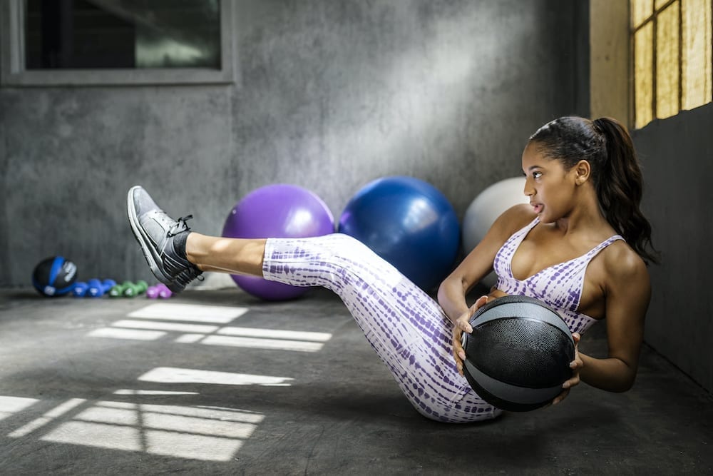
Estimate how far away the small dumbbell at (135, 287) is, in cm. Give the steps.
Edge pixels: (123, 290), (147, 288)
True size: about 17.0 cm
Size in pixels = sqrt((147 - 123)^2 + (290 - 288)^2) = 24 px
Focal length: about 660 px
Depth = focal length * true size / size in pixels = 660 * 17.0 / 24 = 467.5 cm
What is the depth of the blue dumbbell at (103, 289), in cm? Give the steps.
Edge pixels: (87, 283), (116, 284)
True size: about 20.6 cm
Size in pixels = sqrt((116 - 87)^2 + (284 - 283)^2) = 29 px
Depth = focal length * true size / size in pixels = 660 * 20.6 / 29 = 468.8 cm
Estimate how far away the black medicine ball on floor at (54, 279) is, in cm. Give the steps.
Edge pixels: (32, 276), (77, 276)
True size: about 31.2 cm
Size in pixels = 77 - 32 = 45 px
Depth = focal length * true size / size in pixels = 660 * 31.2 / 45 = 457.6 cm
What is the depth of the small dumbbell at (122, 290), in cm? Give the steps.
Edge pixels: (108, 293), (135, 292)
True size: about 18.7 cm
Size in pixels = sqrt((135 - 108)^2 + (293 - 292)^2) = 27 px
Depth = focal length * true size / size in pixels = 660 * 18.7 / 27 = 457.1 cm
